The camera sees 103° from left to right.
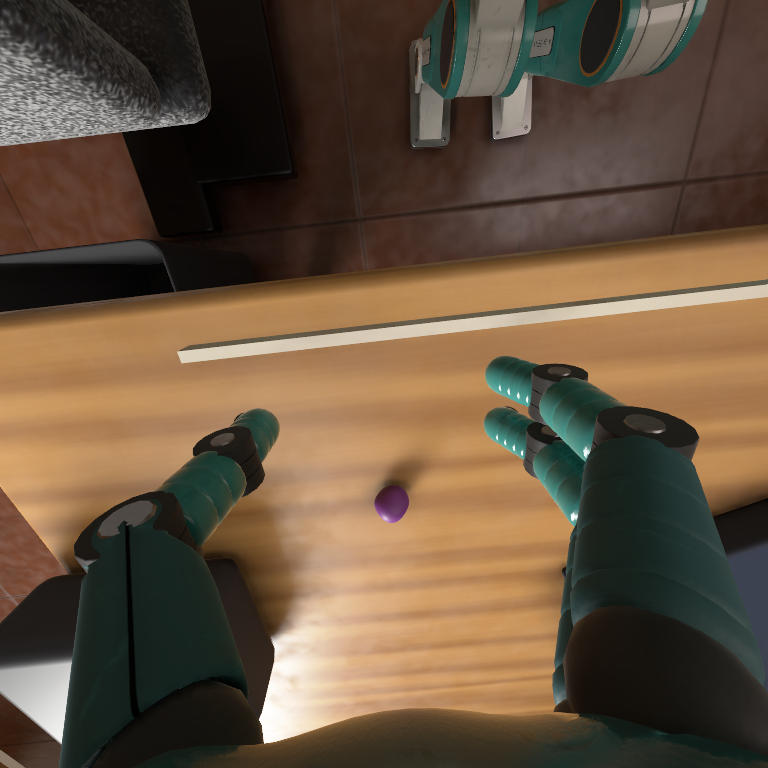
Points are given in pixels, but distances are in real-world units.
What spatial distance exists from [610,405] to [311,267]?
92.5 centimetres

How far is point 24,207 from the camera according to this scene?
80.5 centimetres

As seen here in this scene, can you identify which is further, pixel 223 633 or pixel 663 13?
pixel 663 13

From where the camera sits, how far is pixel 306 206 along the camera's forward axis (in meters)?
0.829

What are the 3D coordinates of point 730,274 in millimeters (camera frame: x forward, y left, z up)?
(197, -224, 71)

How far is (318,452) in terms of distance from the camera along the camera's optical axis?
9.41 inches

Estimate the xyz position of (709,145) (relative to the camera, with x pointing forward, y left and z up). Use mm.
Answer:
(810, -866, 634)

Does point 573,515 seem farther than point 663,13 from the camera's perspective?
No

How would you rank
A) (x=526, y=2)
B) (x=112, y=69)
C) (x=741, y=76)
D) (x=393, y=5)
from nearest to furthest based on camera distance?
1. (x=112, y=69)
2. (x=526, y=2)
3. (x=393, y=5)
4. (x=741, y=76)

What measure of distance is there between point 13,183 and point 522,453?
1324 mm

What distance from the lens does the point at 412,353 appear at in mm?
210

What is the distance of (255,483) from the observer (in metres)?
0.105

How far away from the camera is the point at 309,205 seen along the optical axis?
0.828 metres

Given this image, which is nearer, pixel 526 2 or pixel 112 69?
pixel 112 69

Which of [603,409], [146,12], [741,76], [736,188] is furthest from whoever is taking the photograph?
[736,188]

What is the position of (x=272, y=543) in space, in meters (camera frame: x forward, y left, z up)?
(0.276, 0.101, -0.145)

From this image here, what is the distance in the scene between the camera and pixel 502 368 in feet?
0.373

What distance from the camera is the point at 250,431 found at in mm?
106

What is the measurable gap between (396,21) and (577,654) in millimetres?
1079

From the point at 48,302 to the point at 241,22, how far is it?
695mm

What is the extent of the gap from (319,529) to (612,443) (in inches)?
10.26

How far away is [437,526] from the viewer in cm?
27.6

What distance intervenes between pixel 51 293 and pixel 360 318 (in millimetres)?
800
